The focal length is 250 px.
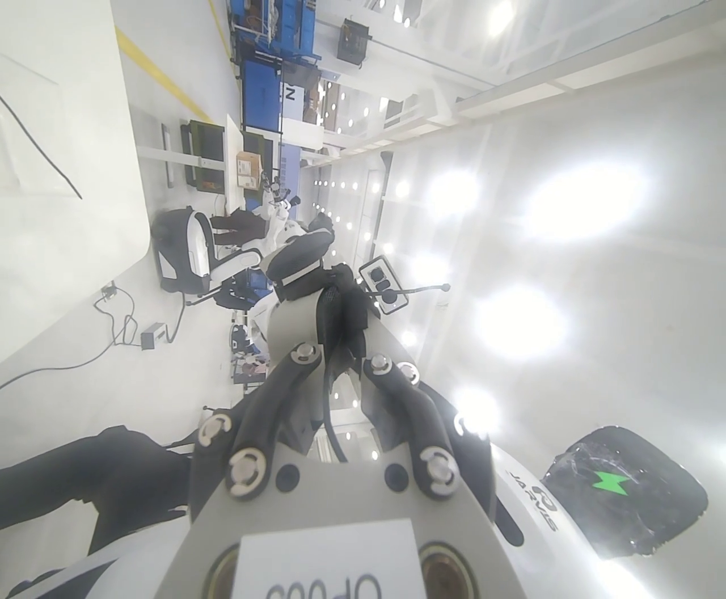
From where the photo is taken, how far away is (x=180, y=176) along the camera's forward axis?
7.578 ft

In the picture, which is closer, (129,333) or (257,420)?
(257,420)

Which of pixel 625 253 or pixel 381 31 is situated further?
pixel 381 31

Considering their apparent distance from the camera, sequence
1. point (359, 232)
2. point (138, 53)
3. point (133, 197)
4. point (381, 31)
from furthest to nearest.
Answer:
point (359, 232) > point (381, 31) > point (138, 53) > point (133, 197)

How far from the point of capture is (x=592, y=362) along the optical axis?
330.6 cm

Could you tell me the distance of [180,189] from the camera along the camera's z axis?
91.31 inches

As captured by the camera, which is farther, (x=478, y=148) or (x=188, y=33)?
(x=478, y=148)

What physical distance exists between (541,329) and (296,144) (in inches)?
228.42

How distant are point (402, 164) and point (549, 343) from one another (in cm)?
447.6

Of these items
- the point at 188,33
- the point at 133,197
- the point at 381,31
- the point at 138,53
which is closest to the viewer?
the point at 133,197

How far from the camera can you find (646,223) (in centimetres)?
306.9

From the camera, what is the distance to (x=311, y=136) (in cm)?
553.0

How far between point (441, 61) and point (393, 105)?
119.1 cm

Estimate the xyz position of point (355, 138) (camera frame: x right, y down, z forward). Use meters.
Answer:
(0.151, -3.855, 6.127)

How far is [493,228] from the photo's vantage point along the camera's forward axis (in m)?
4.238

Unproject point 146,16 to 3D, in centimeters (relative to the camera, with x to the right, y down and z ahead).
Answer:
(-132.5, -183.3, 164.9)

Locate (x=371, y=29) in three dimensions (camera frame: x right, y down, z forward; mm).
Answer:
(374, -4405, 4169)

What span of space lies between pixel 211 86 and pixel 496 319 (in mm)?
5178

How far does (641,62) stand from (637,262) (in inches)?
102.94

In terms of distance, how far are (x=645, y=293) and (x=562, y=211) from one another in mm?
1396

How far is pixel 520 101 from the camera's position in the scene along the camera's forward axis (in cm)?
410.3

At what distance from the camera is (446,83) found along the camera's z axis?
467.9 centimetres

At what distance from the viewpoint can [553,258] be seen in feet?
11.960
